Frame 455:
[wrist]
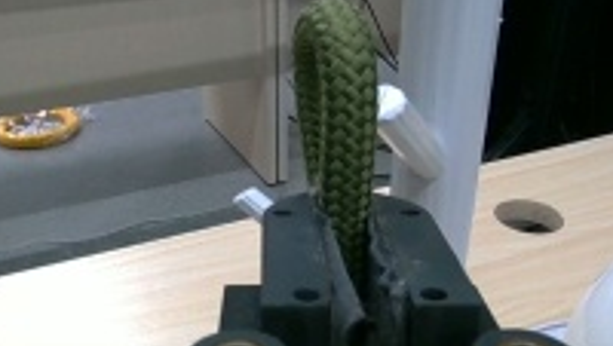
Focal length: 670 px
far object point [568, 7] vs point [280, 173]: point [280, 173]
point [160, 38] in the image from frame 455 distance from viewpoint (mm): 1615
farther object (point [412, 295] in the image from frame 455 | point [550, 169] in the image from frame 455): point [550, 169] in the image from frame 455
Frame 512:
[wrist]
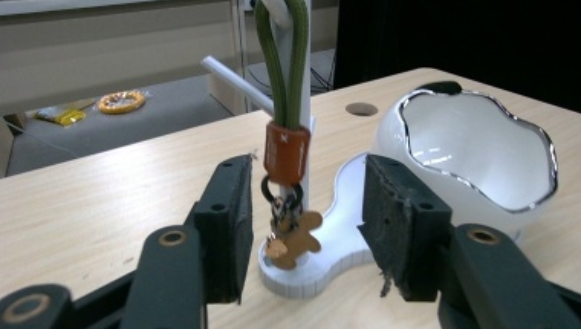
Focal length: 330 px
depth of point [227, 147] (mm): 424
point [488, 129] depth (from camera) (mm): 295
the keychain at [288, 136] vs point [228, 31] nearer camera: keychain at [288, 136]
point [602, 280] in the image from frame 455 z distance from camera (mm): 259
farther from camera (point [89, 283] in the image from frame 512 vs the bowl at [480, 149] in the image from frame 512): bowl at [480, 149] in the image from frame 512
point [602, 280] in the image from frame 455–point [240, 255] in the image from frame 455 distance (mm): 248
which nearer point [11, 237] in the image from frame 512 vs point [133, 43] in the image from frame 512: point [11, 237] in the image from frame 512
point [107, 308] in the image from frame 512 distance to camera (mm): 62
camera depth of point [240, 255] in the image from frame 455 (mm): 449
